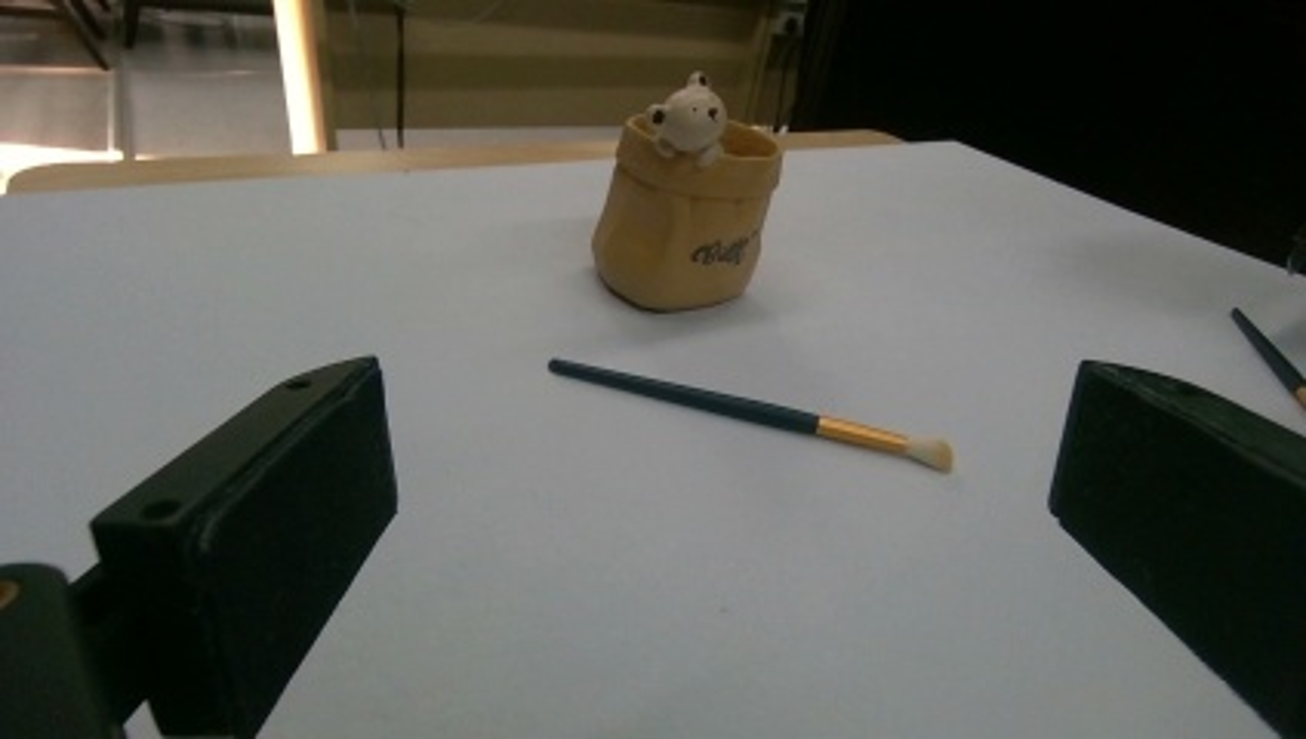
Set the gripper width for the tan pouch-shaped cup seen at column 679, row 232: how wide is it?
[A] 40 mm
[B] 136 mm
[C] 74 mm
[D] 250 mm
C
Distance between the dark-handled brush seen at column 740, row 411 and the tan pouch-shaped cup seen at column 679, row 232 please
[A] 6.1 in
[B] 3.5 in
B
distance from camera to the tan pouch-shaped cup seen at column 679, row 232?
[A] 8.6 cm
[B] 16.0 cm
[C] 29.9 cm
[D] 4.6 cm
C
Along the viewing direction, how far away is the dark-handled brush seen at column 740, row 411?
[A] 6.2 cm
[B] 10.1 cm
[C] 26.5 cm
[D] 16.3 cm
C
